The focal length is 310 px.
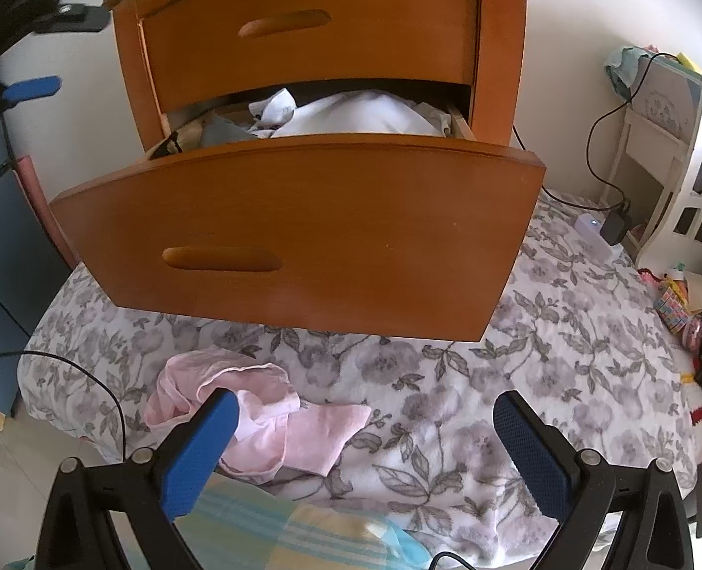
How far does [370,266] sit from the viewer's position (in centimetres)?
17.8

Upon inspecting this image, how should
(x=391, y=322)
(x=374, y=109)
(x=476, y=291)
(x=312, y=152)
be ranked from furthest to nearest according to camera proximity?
(x=374, y=109), (x=391, y=322), (x=476, y=291), (x=312, y=152)

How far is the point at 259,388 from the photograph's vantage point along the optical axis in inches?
10.52

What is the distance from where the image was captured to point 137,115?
291 millimetres

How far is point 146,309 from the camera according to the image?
26.1cm

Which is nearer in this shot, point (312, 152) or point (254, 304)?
point (312, 152)

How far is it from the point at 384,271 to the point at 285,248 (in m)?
0.060

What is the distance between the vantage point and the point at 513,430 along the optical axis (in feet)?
0.280

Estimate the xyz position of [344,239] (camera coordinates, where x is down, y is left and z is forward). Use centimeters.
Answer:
(-2.5, 0.4, 16.6)

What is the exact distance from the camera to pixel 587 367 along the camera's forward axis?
0.302m

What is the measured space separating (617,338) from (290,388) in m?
0.457

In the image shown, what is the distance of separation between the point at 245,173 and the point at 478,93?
0.801 feet

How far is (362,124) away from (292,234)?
0.575 feet

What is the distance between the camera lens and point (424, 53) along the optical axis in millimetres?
229

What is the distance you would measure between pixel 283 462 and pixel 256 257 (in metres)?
0.192

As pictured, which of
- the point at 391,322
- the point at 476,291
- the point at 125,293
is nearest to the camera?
the point at 476,291

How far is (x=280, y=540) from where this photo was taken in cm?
13.5

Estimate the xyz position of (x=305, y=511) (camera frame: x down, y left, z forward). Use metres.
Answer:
(0.155, 0.033, 0.167)

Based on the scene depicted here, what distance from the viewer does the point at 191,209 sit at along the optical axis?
164 millimetres

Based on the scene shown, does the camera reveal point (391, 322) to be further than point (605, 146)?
No

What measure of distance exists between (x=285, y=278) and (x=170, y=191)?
9.4 centimetres

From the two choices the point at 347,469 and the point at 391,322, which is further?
the point at 347,469

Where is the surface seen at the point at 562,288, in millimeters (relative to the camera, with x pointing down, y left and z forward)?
(2, -330, 396)
